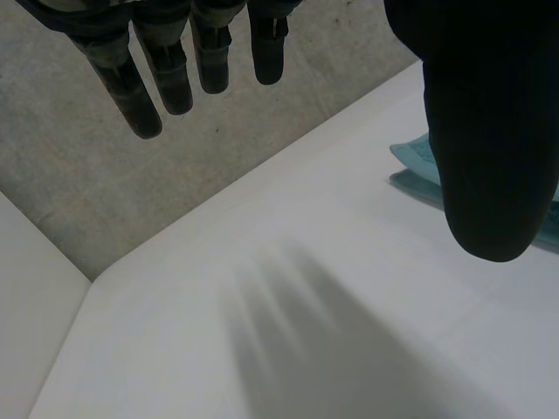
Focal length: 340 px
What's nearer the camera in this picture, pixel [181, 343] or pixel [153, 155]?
Pixel [181, 343].
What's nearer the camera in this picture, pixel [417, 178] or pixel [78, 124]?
Pixel [417, 178].
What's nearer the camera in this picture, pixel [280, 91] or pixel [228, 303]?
Pixel [228, 303].
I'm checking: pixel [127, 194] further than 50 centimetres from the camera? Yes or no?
Yes.
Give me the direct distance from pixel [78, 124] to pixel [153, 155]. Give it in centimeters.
Approx. 12.9 centimetres.
